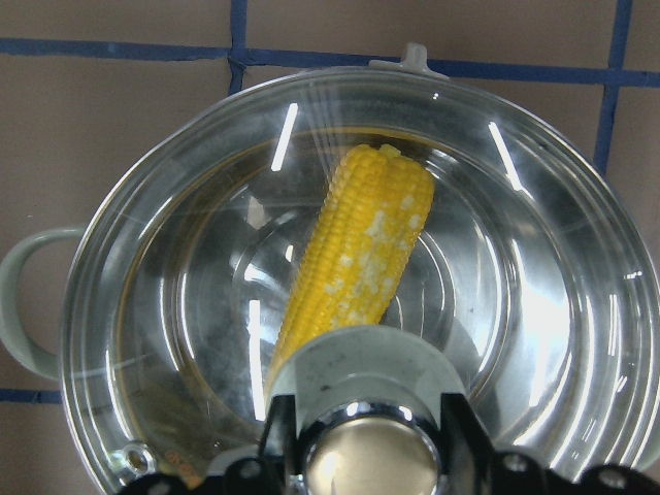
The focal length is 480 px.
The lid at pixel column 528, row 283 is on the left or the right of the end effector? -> right
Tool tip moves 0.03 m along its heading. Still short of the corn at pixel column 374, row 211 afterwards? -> yep
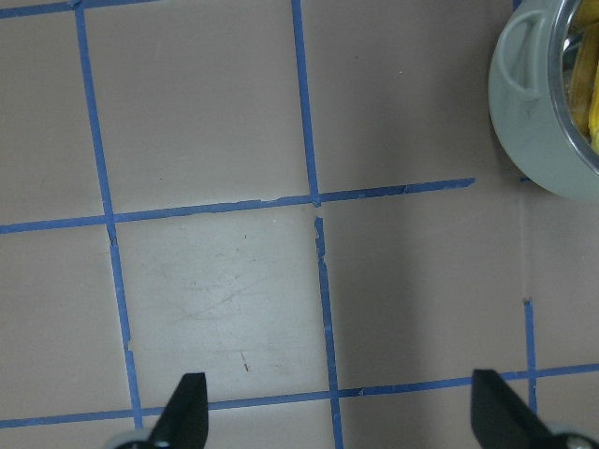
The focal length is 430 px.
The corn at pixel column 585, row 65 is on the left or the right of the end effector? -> right
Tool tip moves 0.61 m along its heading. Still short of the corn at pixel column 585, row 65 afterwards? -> nope
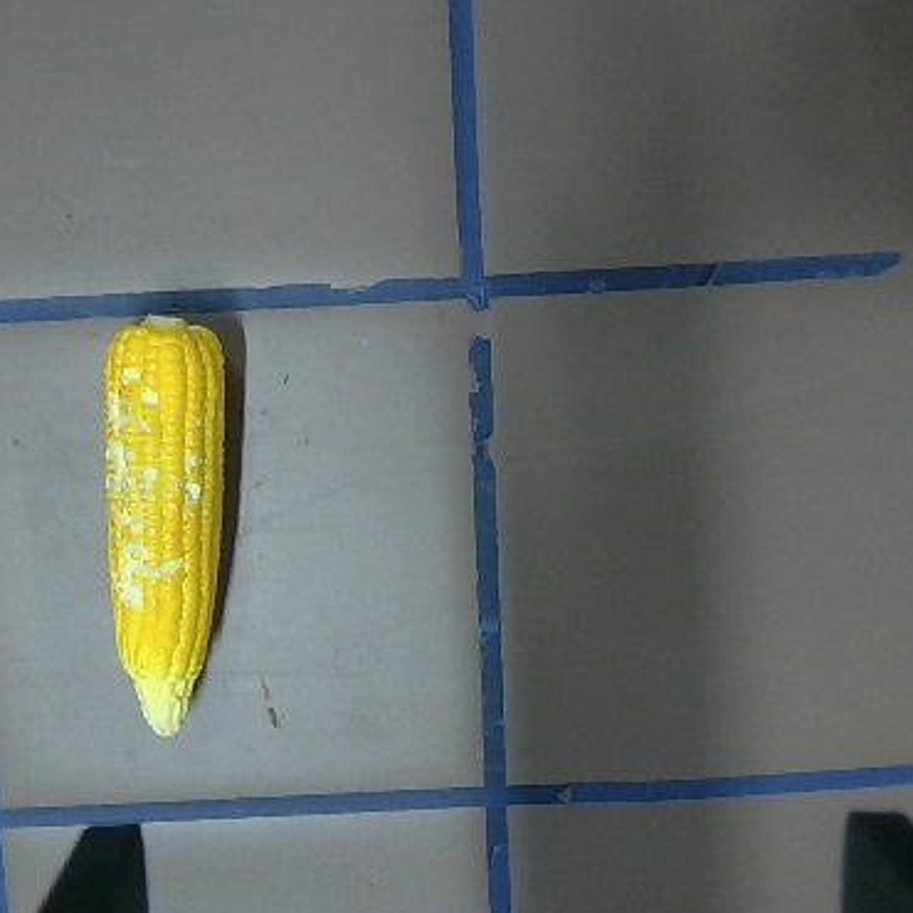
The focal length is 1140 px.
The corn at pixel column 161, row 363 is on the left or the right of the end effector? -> left
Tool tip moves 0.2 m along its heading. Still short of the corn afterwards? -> yep
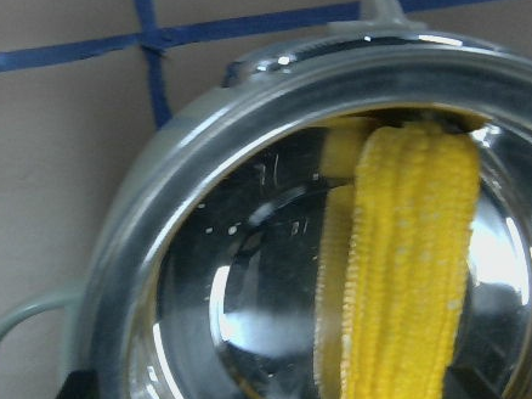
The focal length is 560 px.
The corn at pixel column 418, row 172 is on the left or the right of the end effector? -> right
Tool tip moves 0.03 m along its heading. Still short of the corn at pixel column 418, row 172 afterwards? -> yep
